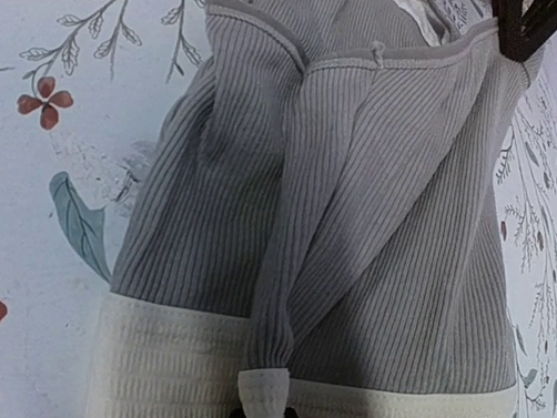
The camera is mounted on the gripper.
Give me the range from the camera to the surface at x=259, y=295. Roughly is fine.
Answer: approximately 0.10 m
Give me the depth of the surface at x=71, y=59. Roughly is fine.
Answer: approximately 0.09 m
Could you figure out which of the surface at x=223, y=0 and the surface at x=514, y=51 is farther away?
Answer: the surface at x=514, y=51
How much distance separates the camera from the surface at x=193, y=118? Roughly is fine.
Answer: approximately 0.10 m
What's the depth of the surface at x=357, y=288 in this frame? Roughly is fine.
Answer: approximately 0.11 m
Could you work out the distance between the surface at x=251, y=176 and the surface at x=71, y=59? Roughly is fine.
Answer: approximately 0.06 m
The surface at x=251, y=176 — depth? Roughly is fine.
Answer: approximately 0.11 m
